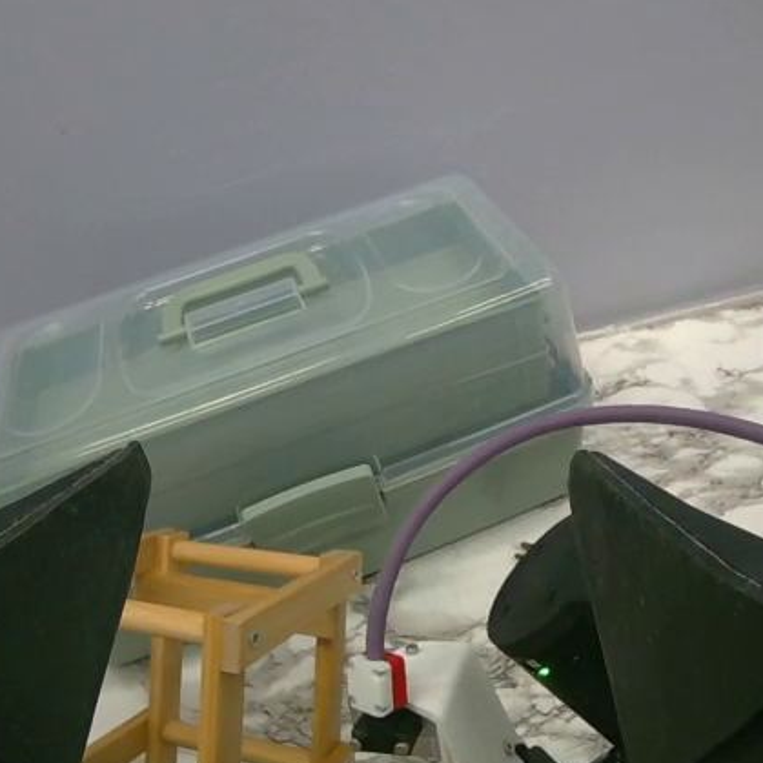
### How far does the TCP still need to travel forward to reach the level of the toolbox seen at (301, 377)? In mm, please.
I'd say 198 mm.

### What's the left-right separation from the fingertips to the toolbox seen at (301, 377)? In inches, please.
Should be 1.9 in to the left.

